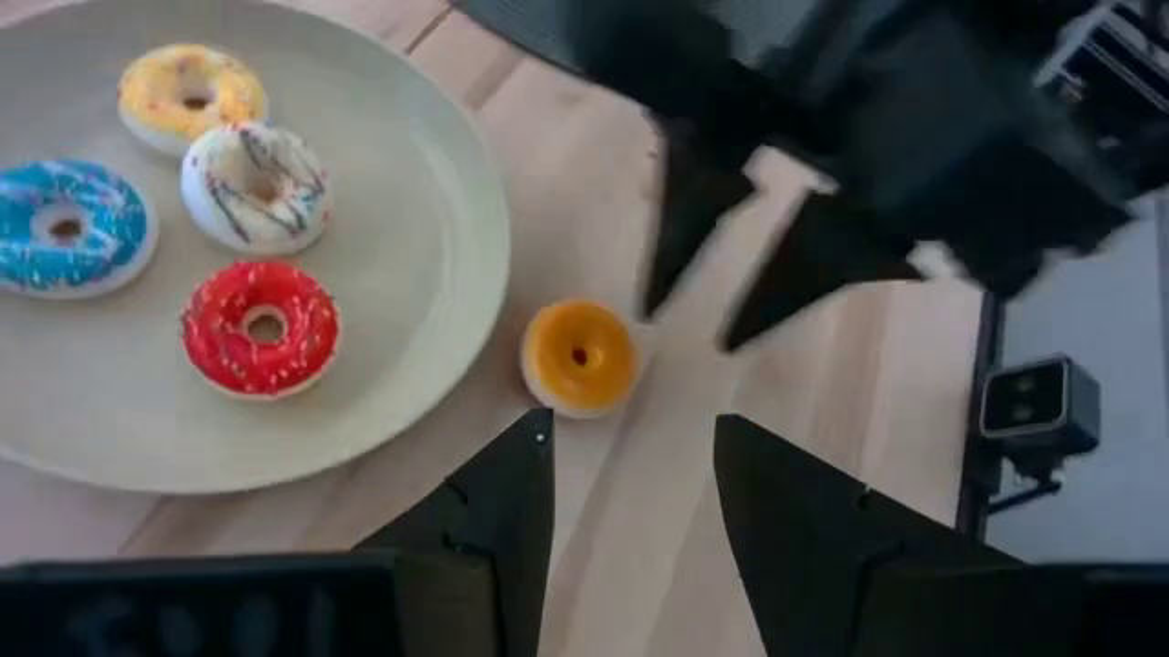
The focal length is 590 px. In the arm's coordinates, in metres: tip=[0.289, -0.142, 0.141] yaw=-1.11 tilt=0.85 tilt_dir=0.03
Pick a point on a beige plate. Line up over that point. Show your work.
Beige plate: at (441, 166)
Going straight down, the gripper lands at: (462, 513)
Gap right in the image ≈ -0.024 m
Gap up in the image ≈ 0.148 m
Image right, in the arm's axes = (cos(yaw), sin(yaw)) = (cos(-1.11), sin(-1.11)) = (0.445, -0.896)
Image up, in the arm's axes = (-sin(yaw), cos(yaw)) = (0.896, 0.445)
Move = gap right * image right + gap up * image up = -0.024 * (0.445, -0.896) + 0.148 * (0.896, 0.445) = (0.122, 0.087) m
Goal = tip + move = (0.289, -0.142) + (0.122, 0.087) = (0.411, -0.055) m
Distance to move = sqrt(0.122^2 + 0.087^2) = 0.150 m
Lined up before the move (within 0.02 m)? 0.150 >= 0.02, so no
